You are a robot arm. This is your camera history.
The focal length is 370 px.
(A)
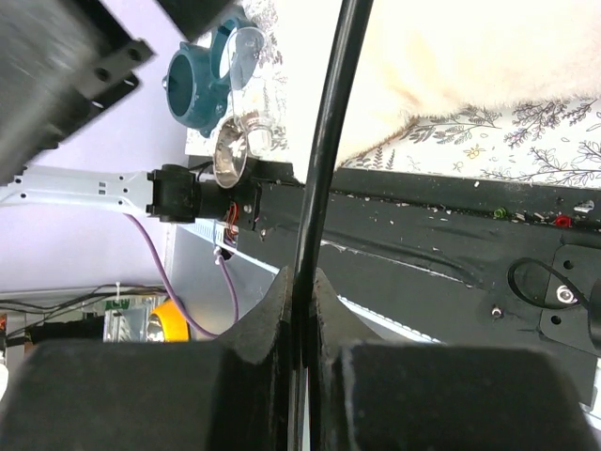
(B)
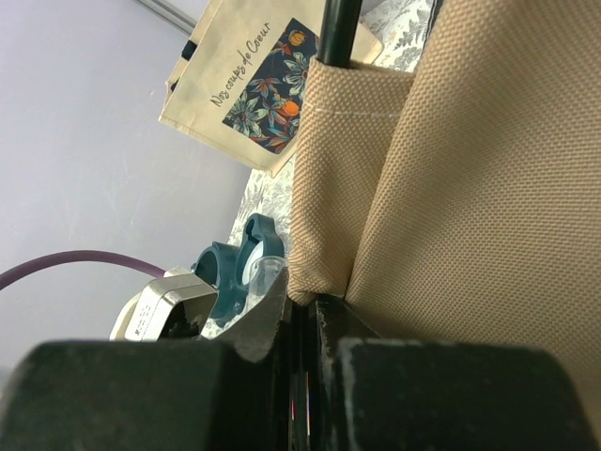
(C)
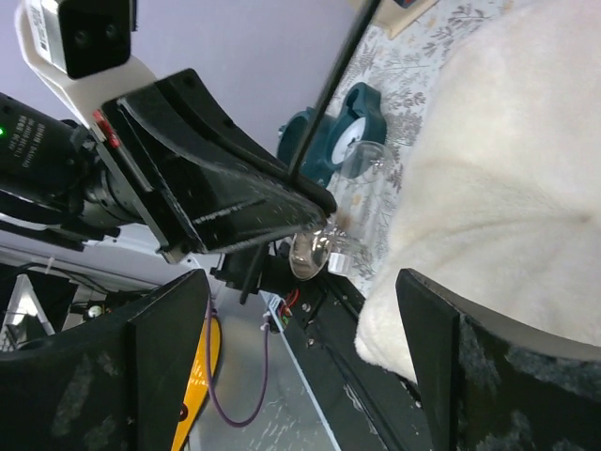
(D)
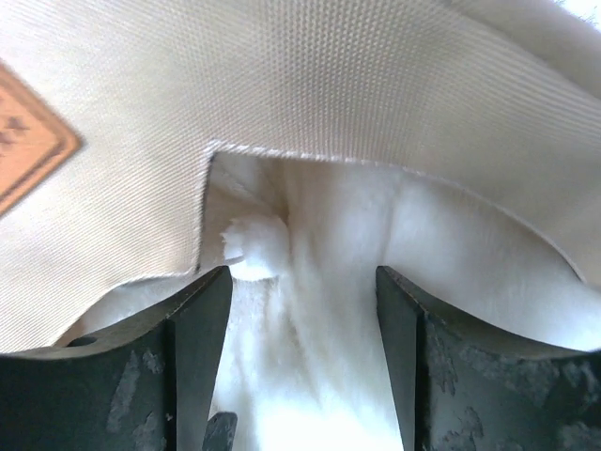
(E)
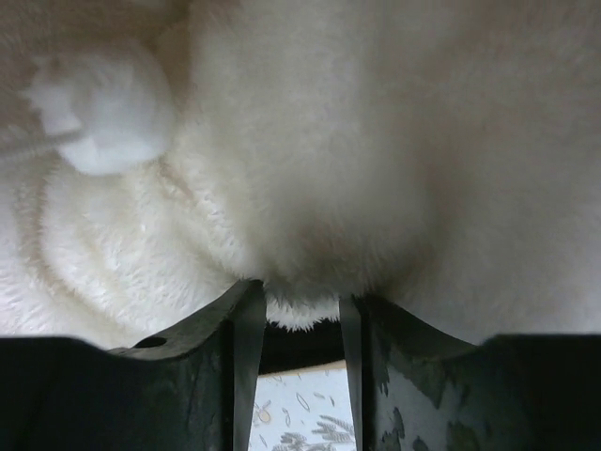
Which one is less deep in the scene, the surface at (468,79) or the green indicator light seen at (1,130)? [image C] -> Going with the green indicator light seen at (1,130).
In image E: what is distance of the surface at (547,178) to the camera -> 12.2 cm.
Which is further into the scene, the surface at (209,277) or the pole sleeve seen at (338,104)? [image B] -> The surface at (209,277) is the farther one.
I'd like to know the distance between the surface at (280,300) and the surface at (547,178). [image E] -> roughly 10.6 cm
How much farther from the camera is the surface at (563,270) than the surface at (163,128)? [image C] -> Roughly 3.3 cm farther from the camera.
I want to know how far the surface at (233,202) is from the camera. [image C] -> Its depth is about 20.2 cm.
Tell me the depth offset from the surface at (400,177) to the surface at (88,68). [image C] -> About -32.0 cm.
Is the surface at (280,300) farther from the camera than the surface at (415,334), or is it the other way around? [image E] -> That would be the surface at (280,300).
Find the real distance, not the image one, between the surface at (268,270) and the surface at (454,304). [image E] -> Best guess: 7.1 cm.
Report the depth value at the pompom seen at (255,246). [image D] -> 15.3 cm, roughly.
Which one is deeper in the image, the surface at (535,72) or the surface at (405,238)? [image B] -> I'd go with the surface at (405,238).
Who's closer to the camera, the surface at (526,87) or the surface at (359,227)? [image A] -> I'd say the surface at (526,87).
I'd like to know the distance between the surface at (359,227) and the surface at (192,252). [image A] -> Estimated: 47.0 cm.
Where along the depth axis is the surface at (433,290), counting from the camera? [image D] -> Around 13.4 cm.
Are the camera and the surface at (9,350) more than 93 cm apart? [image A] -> no
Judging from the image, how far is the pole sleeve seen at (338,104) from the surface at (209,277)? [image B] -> About 74.3 cm apart.
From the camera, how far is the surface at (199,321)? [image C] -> That's 13.7 cm.
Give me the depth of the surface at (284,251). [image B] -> Estimated at 65.8 cm.
